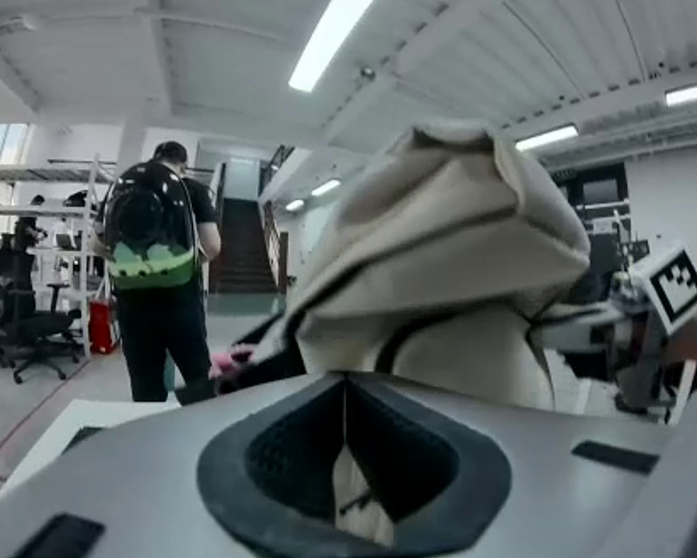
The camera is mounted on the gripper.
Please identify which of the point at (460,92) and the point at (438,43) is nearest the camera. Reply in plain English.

Checking the point at (460,92) against the point at (438,43), the one with less depth is the point at (438,43).

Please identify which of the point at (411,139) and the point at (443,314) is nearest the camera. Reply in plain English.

Checking the point at (411,139) against the point at (443,314), the one with less depth is the point at (411,139).

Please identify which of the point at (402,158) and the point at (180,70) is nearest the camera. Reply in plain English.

Checking the point at (402,158) against the point at (180,70), the one with less depth is the point at (402,158).

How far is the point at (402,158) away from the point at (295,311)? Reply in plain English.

Measured point to point, the point at (402,158) and the point at (295,311) are 10.7cm apart.

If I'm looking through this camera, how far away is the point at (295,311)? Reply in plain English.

The distance from the camera to the point at (295,311) comes out to 15.4cm.

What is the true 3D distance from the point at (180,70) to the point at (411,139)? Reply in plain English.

In the real scene, the point at (180,70) and the point at (411,139) are separated by 306.9cm, point to point.

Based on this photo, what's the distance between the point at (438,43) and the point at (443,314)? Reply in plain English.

distance from the point at (438,43) to the point at (443,314) is roughly 221.9cm

